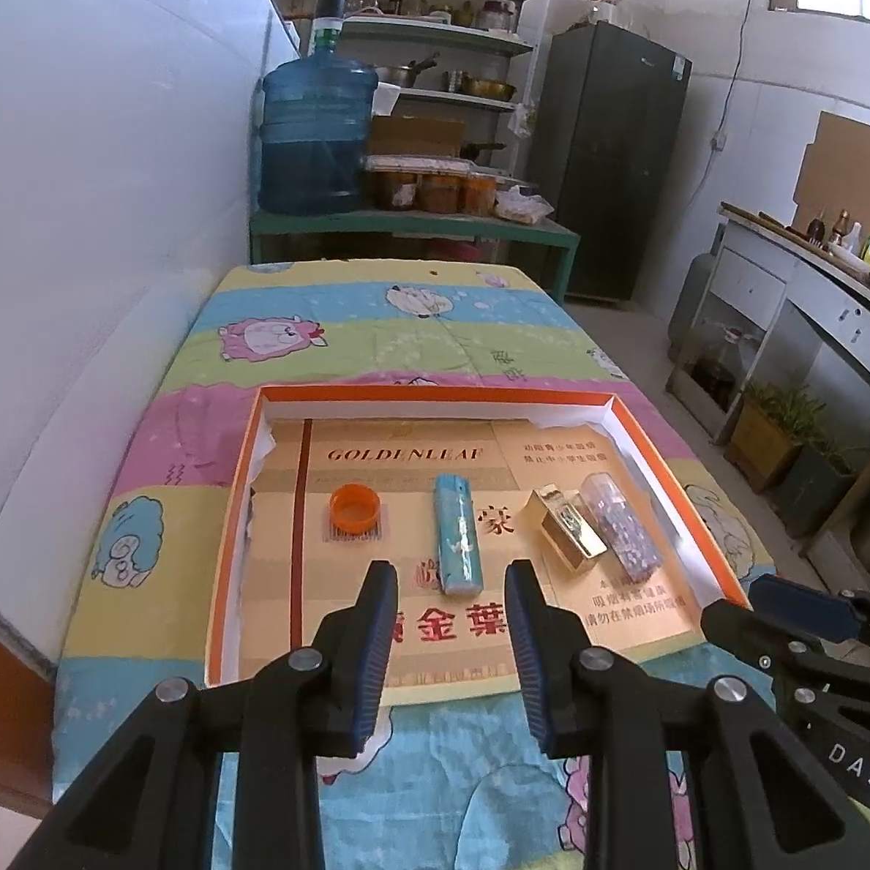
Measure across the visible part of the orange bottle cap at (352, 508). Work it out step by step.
Actual span ≈ 3.1 cm
Endpoints: (329, 506), (379, 512)
Span in pixels = √((379 − 329)² + (512 − 506)²) = 50 px
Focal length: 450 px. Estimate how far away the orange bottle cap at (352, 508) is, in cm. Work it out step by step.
Depth = focal length × actual span / span in pixels = 450 × 3.1 / 50 = 27.9 cm
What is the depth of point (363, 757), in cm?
17.1
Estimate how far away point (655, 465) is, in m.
0.325
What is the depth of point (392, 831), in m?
0.145
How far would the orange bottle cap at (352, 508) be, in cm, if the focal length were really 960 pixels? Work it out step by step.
Depth = focal length × actual span / span in pixels = 960 × 3.1 / 50 = 59.5 cm
